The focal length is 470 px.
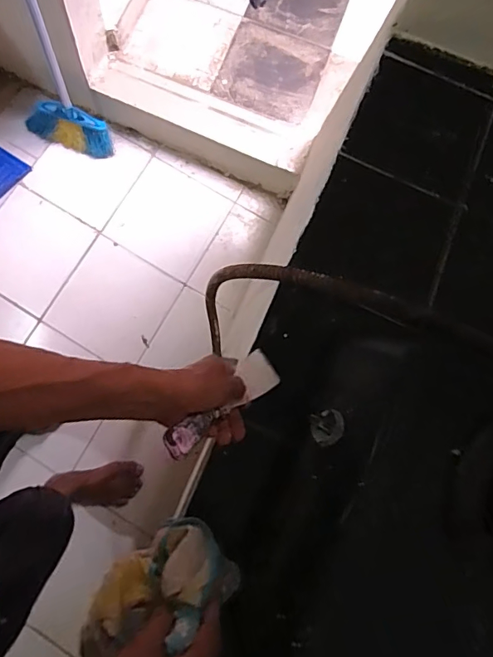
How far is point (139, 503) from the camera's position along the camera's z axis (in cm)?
131.9

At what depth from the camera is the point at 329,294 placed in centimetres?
64.4

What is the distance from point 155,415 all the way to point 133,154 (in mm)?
1131

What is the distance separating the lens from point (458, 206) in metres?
0.700

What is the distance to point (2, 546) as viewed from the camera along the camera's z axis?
54.0 centimetres

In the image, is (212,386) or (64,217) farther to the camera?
(64,217)

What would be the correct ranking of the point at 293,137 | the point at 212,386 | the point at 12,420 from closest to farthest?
1. the point at 12,420
2. the point at 212,386
3. the point at 293,137

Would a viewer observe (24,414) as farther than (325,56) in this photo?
No

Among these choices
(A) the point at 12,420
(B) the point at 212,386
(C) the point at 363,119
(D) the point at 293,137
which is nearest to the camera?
(A) the point at 12,420

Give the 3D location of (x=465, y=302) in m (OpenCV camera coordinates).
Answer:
(0.305, -0.051, 0.714)

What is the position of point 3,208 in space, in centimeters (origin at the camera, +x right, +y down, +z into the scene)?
(-74.8, -37.0, 131.6)

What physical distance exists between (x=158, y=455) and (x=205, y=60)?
113.5 cm

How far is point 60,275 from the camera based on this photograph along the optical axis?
132.9cm

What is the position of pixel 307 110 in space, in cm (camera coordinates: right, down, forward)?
(17.9, -66.2, 131.5)

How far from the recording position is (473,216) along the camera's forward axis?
70.7cm

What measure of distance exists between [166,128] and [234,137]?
0.698 ft

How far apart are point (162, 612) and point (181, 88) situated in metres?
1.240

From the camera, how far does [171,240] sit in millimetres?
1387

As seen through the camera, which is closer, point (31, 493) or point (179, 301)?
point (31, 493)

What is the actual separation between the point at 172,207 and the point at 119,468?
73.4 centimetres

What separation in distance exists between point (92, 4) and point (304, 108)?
0.665 meters

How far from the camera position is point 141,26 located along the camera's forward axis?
1.252m

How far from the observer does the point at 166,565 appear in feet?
1.786
